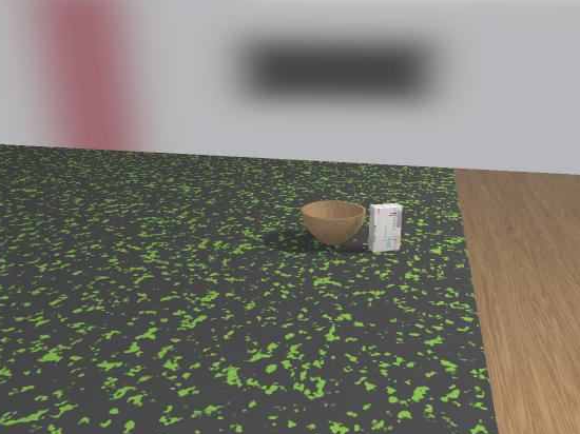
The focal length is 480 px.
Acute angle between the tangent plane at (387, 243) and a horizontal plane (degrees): 90
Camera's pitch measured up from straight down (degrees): 72
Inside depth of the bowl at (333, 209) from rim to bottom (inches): 1.6
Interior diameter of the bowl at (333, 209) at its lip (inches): 3.0
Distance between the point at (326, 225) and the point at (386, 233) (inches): 2.9
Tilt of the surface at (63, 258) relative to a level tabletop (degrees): 0
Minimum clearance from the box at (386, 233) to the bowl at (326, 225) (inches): 0.4
